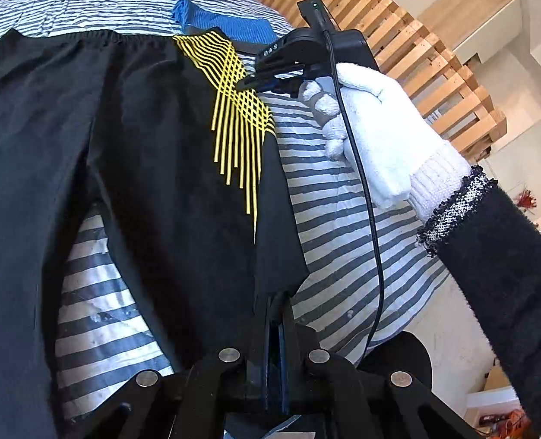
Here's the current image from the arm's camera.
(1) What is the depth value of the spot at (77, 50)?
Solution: 225 millimetres
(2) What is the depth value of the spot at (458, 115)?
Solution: 372 millimetres
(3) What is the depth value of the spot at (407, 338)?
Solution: 311 millimetres
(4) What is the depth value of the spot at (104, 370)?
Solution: 141 millimetres
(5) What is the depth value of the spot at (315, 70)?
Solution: 228 millimetres
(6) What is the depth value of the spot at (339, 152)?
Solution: 237 millimetres
